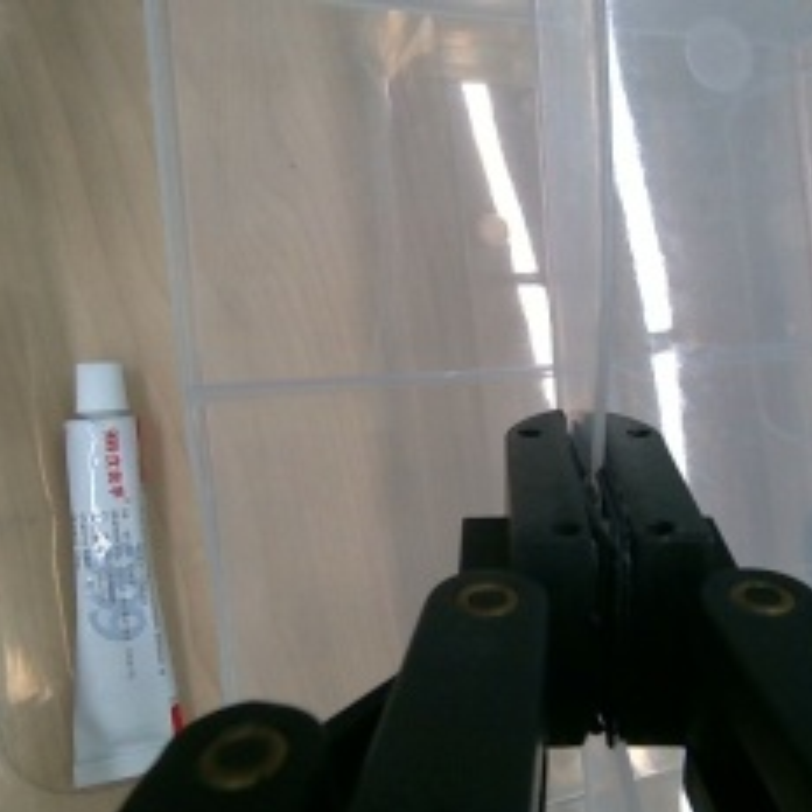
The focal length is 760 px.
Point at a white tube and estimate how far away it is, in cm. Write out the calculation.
Position in the image: (124, 722)
Edges: (119, 368), (128, 774)
Span in the image = √((128 - 119)² + (774 - 368)²) = 406 px
Actual span ≈ 13.1 cm
Depth = focal length × actual span / span in the image = 760 × 13.1 / 406 = 24.5 cm
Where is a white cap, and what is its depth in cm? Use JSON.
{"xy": [99, 376], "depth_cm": 23.7}
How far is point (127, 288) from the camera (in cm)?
25.8
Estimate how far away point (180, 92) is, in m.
0.267
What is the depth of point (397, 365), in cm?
28.8
